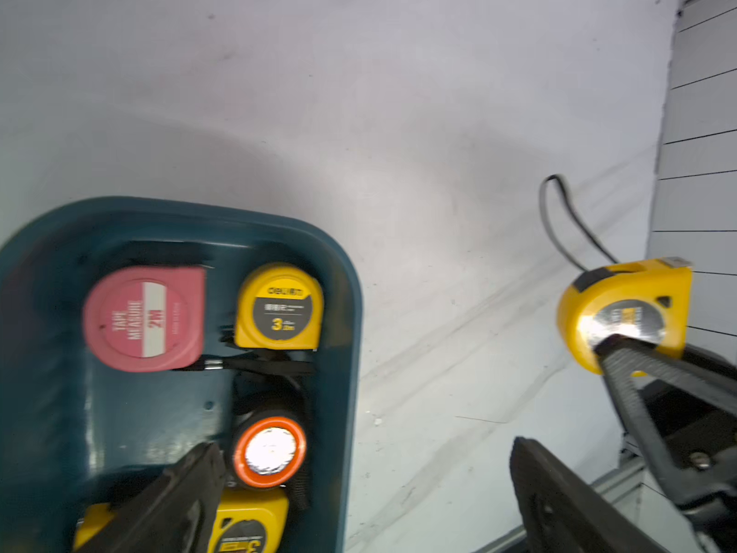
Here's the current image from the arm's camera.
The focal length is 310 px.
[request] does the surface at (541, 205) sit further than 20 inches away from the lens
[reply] No.
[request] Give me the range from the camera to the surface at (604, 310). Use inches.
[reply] 7.0 inches.
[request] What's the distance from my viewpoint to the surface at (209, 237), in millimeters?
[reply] 196 millimeters.
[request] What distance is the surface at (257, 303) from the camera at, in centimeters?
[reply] 19.2 centimeters.
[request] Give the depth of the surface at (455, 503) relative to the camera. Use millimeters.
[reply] 358 millimeters.
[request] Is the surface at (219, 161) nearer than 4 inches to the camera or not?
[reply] No.
